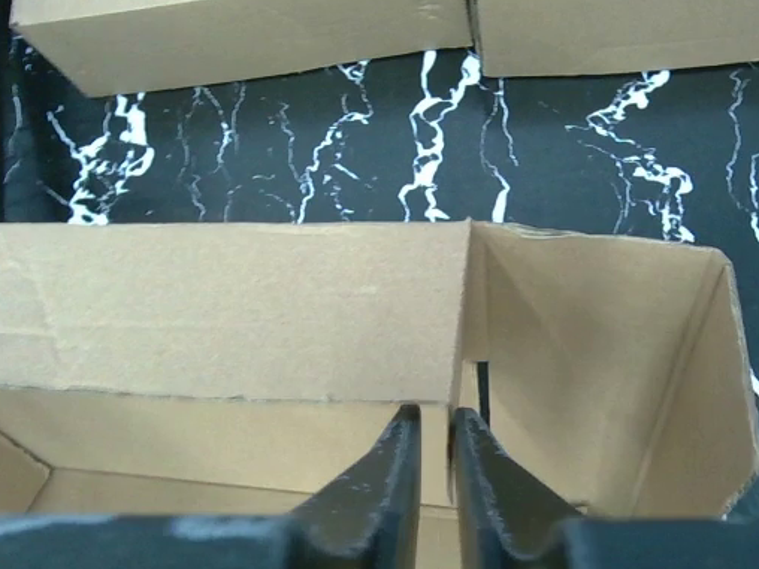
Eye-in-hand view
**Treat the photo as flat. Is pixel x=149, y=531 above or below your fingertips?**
Below

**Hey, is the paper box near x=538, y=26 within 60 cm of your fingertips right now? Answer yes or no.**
Yes

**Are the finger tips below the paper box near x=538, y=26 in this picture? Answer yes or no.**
Yes

